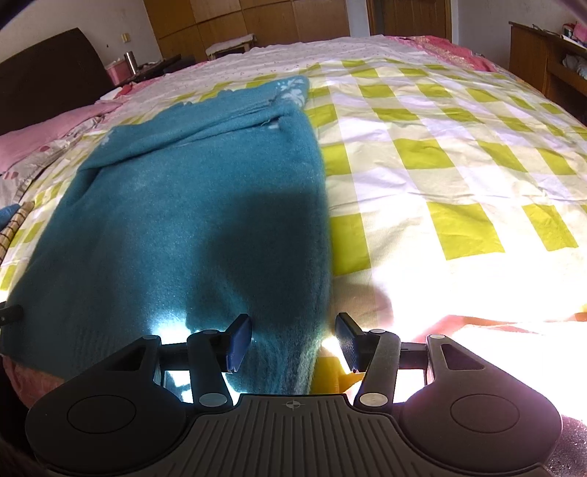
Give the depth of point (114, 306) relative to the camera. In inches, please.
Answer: 7.5 inches.
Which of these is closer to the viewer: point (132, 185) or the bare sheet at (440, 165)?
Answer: The bare sheet at (440, 165).
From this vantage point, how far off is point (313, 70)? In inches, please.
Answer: 20.9 inches.
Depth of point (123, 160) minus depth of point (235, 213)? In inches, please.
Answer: 5.1 inches.
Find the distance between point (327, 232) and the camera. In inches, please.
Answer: 7.8 inches.
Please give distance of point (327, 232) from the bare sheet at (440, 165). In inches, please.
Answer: 5.9 inches.
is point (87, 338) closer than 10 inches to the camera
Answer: Yes.
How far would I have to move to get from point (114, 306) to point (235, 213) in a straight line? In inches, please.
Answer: 5.2 inches.
